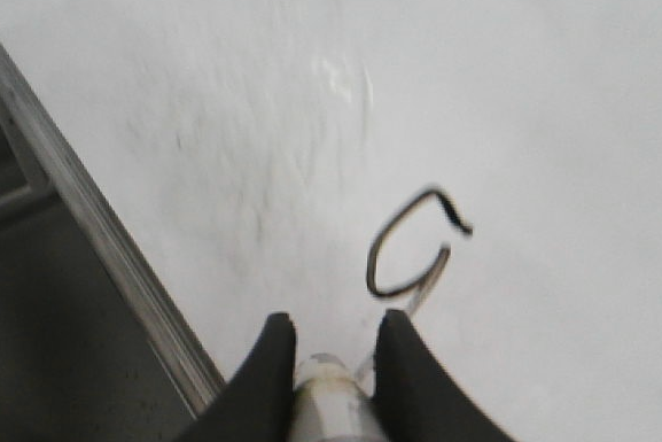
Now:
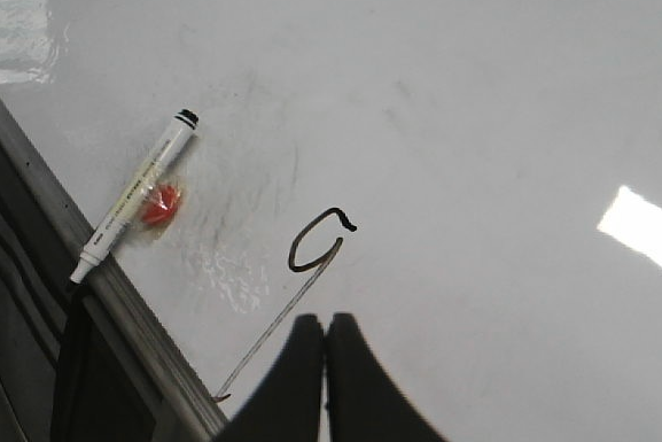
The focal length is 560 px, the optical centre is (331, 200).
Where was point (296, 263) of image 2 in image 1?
[379, 285]
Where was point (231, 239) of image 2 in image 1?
[279, 232]
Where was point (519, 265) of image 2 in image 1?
out of view
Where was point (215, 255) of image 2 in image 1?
[260, 255]
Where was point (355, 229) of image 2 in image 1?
[469, 232]
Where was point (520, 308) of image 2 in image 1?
out of view
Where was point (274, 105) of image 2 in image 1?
out of view
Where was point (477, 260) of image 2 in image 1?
out of view
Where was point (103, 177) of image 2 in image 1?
[103, 118]
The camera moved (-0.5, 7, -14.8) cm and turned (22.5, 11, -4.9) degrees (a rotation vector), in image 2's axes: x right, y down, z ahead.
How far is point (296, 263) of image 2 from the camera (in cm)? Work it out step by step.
In image 1: (379, 285)
Lens distortion: small
Corrected for the turn = (379, 285) rotated by (-22.5, -11, 4.9) degrees = (250, 539)
Parallax in y = 539 - 263 = 276 px
Pixels from centre = 539 - 200 = 339 px
Depth = (focal length * move down - pixels from centre * move ahead) / parallax = (560 * 7 - 339 * (-14.8)) / 276 = (3920 - (-5017.2)) / 276 = 8937.2 / 276 = 32.4 cm
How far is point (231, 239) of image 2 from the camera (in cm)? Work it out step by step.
In image 1: (279, 232)
Lens distortion: small
Corrected for the turn = (279, 232) rotated by (-22.5, -11, 4.9) degrees = (140, 467)
Parallax in y = 467 - 239 = 228 px
Pixels from centre = 467 - 200 = 267 px
Depth = (focal length * move down - pixels from centre * move ahead) / parallax = (560 * 7 - 267 * (-14.8)) / 228 = (3920 - (-3951.6)) / 228 = 7871.6 / 228 = 34.5 cm
